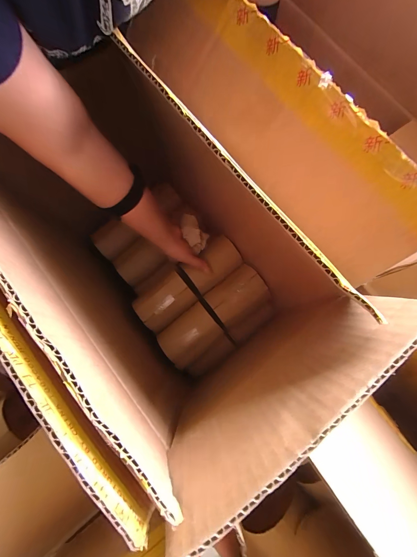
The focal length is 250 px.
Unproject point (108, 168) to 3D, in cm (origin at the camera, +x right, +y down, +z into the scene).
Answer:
(-11.9, -13.1, 29.7)

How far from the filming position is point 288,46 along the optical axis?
0.845 ft

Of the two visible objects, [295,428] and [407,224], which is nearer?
[295,428]

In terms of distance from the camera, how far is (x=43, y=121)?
21.6 cm

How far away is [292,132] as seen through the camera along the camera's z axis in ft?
0.91

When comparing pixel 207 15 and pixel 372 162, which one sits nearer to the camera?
pixel 372 162

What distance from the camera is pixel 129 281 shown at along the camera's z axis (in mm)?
565

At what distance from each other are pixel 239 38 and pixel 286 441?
390 mm

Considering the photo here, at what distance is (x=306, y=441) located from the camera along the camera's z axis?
0.15 meters

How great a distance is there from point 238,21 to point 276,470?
414 mm

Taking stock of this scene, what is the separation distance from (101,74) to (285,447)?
1.647ft

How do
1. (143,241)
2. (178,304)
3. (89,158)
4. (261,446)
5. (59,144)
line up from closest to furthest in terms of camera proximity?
1. (261,446)
2. (59,144)
3. (89,158)
4. (178,304)
5. (143,241)

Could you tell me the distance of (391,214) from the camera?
0.814 ft

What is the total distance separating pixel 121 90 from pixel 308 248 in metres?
0.40

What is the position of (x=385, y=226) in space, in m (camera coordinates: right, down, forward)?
(0.179, -0.053, 0.252)

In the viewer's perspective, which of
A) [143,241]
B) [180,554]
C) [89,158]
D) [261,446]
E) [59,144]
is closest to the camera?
[180,554]

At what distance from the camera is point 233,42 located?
0.925ft

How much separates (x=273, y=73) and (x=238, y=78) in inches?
1.60

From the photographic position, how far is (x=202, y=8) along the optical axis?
0.929 ft

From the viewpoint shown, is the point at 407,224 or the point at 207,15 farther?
the point at 207,15

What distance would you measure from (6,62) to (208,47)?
22.0cm

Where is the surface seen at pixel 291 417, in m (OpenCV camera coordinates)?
(0.058, 0.097, 0.174)

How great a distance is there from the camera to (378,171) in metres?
0.24
